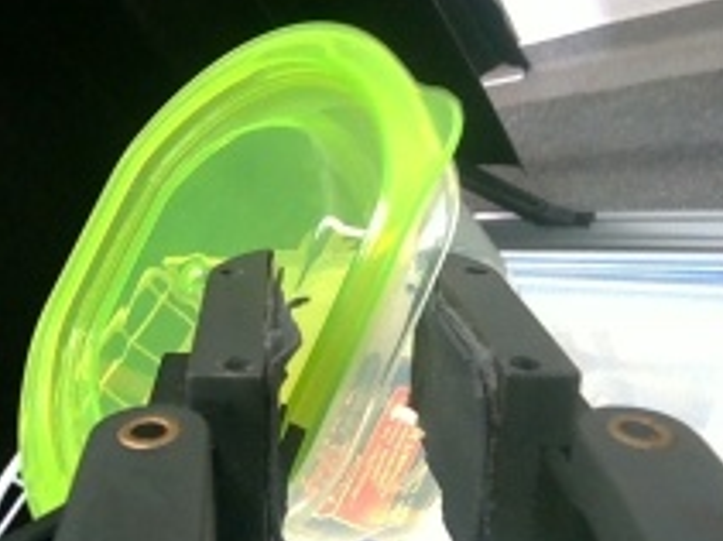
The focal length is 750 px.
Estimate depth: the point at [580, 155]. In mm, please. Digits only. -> 1548
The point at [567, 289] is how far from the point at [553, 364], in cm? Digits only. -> 10.3
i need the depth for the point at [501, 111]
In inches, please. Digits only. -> 70.3
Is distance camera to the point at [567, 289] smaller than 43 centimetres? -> yes
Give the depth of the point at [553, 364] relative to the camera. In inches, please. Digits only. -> 3.1
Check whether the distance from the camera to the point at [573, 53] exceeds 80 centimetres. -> yes
